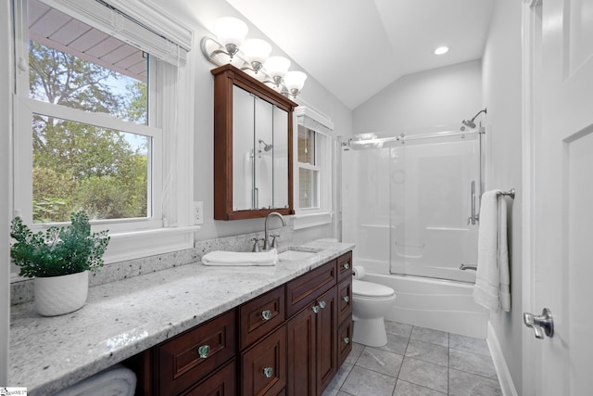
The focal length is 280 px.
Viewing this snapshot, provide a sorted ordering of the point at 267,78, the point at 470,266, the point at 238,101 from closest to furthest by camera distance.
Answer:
the point at 238,101 < the point at 267,78 < the point at 470,266

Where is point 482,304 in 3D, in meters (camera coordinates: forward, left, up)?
(1.82, -1.19, -0.69)

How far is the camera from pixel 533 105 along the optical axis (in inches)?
49.5

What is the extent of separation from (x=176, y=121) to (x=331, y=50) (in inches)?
66.6

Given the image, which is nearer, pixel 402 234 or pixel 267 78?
pixel 267 78

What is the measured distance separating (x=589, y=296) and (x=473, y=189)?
2.51m

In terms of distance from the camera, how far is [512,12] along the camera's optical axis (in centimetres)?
159

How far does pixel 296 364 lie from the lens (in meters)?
1.42

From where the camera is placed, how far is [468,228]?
2.94 meters

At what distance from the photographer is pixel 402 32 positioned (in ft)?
8.53

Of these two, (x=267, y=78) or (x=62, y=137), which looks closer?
(x=62, y=137)

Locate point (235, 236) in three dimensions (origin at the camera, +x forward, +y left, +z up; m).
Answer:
(1.79, 0.38, -0.25)

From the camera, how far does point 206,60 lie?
1.62m

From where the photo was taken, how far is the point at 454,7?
230 cm

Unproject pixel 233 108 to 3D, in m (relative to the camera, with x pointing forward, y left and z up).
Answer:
(1.71, 0.38, 0.54)

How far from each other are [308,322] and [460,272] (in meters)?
2.24

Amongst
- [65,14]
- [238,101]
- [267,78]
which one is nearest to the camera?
[65,14]

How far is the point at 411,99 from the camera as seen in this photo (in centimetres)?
346

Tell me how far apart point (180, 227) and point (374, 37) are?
92.8 inches

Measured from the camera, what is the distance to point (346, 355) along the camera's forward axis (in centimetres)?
205

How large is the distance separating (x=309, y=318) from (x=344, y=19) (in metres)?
2.18

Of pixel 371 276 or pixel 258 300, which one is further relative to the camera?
pixel 371 276

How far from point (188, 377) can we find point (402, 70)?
142 inches
